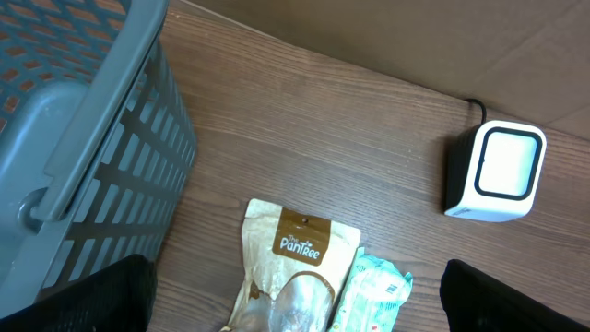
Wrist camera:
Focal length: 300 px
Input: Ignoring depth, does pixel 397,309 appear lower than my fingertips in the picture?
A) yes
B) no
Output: A)
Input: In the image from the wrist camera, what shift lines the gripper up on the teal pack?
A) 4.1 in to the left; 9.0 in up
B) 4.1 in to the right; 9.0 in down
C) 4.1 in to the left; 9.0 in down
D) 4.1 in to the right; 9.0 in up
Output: B)
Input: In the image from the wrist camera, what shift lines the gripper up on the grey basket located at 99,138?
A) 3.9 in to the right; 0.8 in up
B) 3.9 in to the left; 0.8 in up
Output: B)
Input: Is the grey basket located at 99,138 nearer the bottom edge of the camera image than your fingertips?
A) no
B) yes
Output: A)
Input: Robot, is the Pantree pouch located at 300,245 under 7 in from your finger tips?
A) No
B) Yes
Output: A)
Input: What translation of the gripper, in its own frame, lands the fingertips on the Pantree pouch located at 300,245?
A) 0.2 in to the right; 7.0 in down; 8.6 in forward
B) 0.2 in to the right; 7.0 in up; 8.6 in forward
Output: A)
